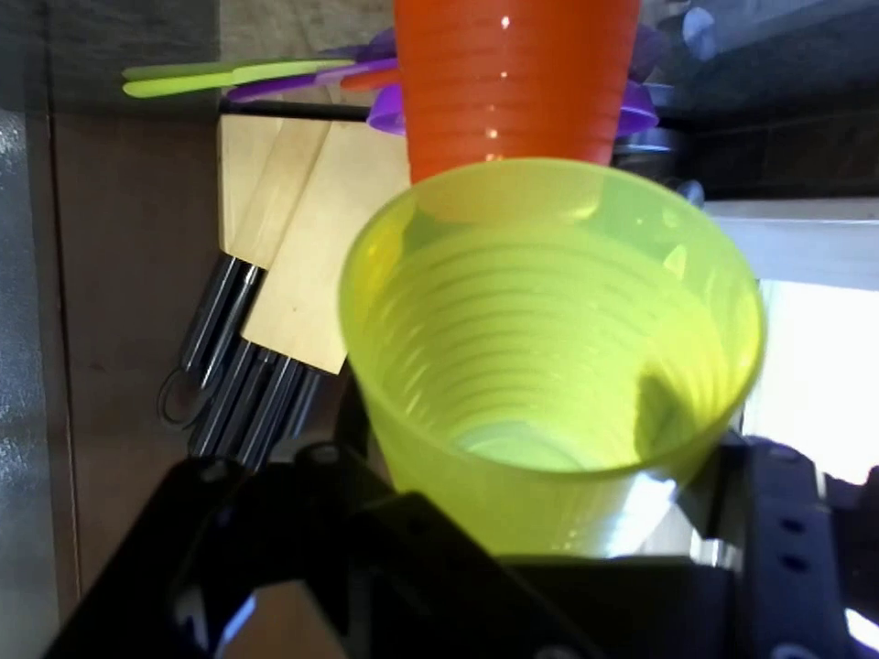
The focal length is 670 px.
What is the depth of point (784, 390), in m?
0.69
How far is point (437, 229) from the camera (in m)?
0.16
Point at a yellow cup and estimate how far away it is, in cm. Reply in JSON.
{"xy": [552, 321], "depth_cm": 17.7}
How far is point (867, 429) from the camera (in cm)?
61.2
